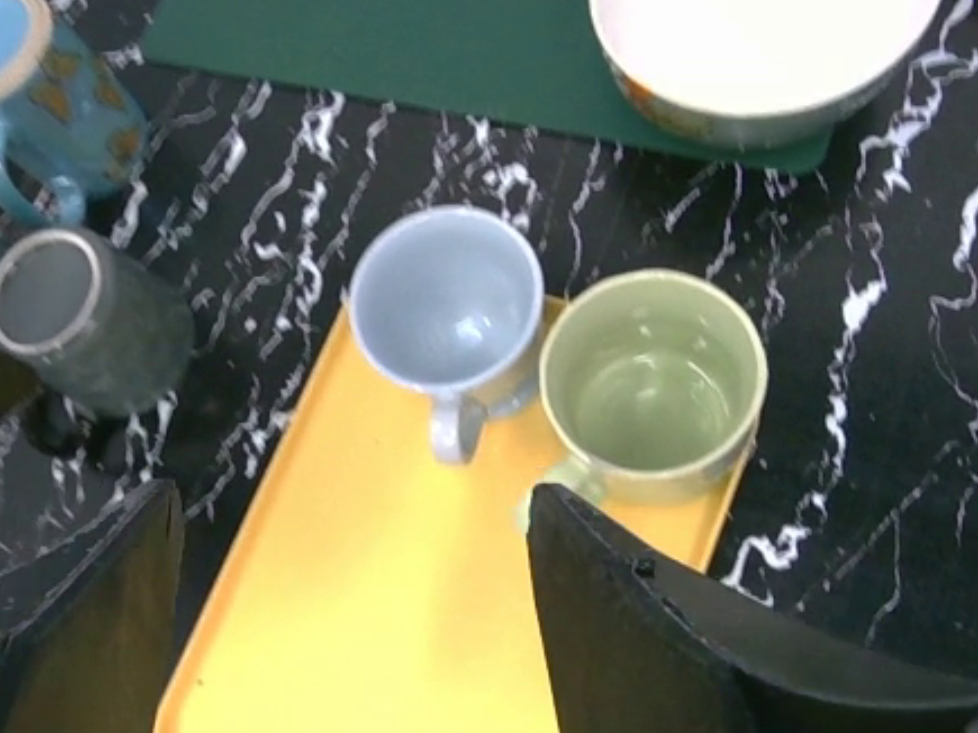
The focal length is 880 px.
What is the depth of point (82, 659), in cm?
9.6
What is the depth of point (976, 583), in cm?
37.2
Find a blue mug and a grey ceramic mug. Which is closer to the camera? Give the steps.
Blue mug: at (43, 100), depth: about 50.4 cm
Grey ceramic mug: at (448, 288), depth: about 41.9 cm
Comparison: 41.9 < 50.4
Closer to the camera: grey ceramic mug
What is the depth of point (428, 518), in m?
0.451
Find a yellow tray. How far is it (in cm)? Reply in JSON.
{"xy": [358, 716], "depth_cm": 43.1}
